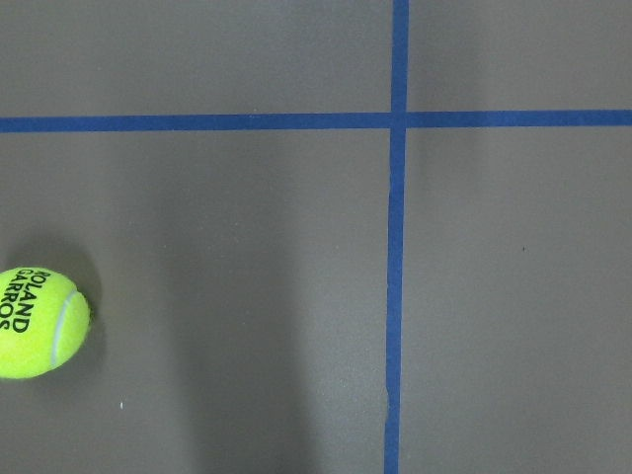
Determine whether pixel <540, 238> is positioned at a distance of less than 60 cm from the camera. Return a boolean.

True

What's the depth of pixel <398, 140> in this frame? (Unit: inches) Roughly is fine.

12 in.

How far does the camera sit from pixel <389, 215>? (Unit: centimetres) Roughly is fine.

30 cm.

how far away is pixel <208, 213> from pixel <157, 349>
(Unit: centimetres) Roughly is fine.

10 cm.

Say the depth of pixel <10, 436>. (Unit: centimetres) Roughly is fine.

34 cm.

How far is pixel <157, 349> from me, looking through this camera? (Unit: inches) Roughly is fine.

13 in.

